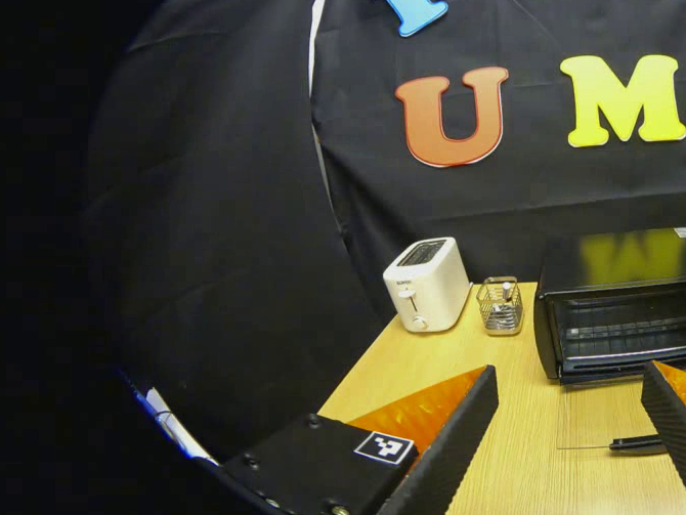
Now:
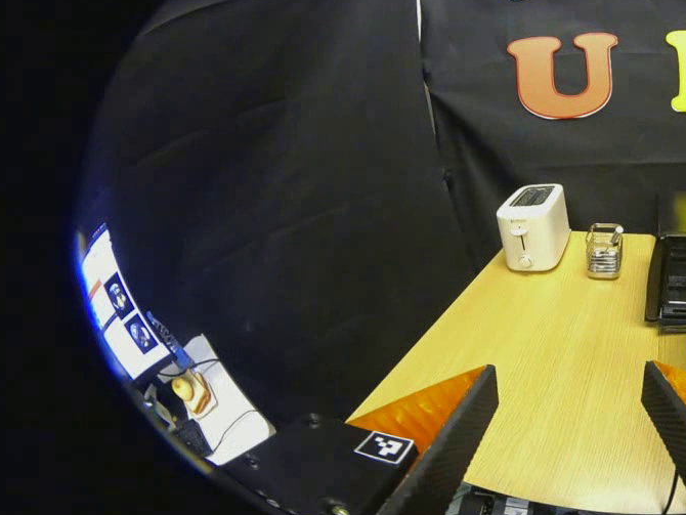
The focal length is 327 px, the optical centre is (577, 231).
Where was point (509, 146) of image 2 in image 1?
[401, 200]
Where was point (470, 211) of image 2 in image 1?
[370, 269]
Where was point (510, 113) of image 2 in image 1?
[400, 163]
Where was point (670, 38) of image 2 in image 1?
[565, 66]
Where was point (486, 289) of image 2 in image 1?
[385, 352]
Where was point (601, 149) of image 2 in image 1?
[496, 194]
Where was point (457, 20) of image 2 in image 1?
[347, 63]
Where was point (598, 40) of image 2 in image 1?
[488, 76]
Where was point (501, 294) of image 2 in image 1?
[400, 357]
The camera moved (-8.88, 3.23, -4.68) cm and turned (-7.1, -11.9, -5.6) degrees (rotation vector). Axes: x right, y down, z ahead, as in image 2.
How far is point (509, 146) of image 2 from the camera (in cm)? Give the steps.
Match in image 1: (401, 200)
Lens distortion: too large to triangulate
Depth ≈ 88.5 cm
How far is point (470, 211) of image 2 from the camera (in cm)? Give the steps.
Match in image 1: (370, 269)
Lens distortion: too large to triangulate
Depth ≈ 98.7 cm
